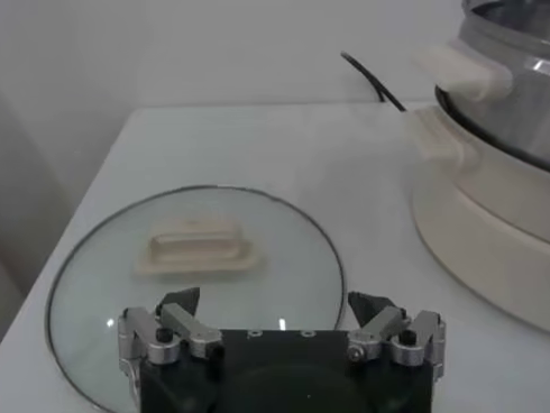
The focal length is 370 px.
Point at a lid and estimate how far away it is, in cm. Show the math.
Pixel: (274, 290)
Edge pixels: (48, 343), (322, 229)
Apparent span = √((322 - 48)² + (343 - 229)²) = 297 px
True span ≈ 27.7 cm
Distance from the camera = focal length · true span / apparent span = 370 · 27.7 / 297 = 34.5 cm
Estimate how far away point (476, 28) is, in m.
0.266
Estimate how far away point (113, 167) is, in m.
0.509
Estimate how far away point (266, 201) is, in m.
0.443
